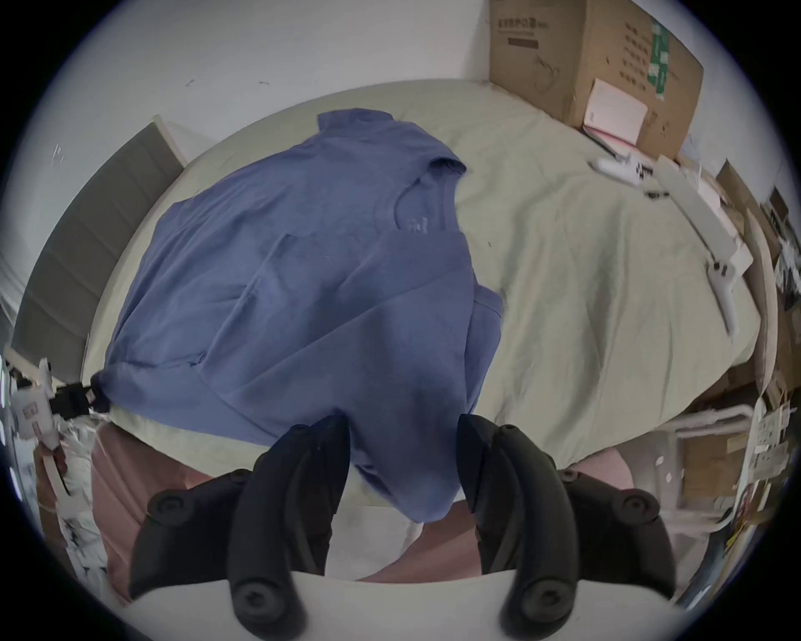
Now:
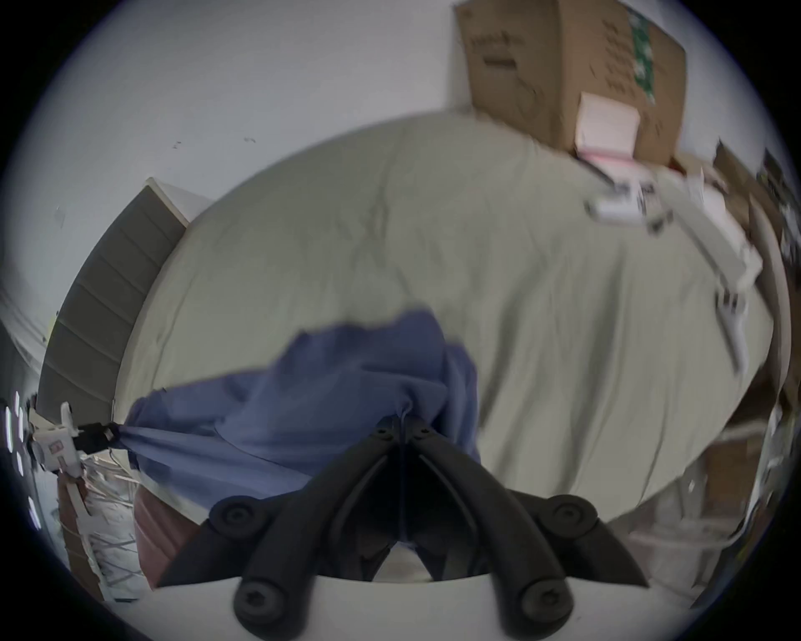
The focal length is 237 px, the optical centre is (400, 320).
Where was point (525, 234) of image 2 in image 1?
[534, 166]
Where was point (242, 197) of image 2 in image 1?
[248, 135]
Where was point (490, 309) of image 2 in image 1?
[503, 207]
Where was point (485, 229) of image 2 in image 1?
[498, 157]
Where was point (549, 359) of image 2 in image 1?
[562, 253]
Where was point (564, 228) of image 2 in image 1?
[569, 170]
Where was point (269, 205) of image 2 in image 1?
[279, 136]
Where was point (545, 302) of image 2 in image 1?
[554, 212]
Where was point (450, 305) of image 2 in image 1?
[465, 200]
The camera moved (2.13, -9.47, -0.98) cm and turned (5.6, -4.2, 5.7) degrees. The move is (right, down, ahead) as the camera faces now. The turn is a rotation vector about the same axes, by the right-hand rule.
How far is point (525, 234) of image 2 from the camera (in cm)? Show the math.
Same point in image 1: (534, 166)
Lens distortion: too large to triangulate
Estimated depth ~ 26.2 cm
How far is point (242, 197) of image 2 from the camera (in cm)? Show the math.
Same point in image 1: (248, 135)
Lens distortion: too large to triangulate
Estimated depth ~ 65.5 cm
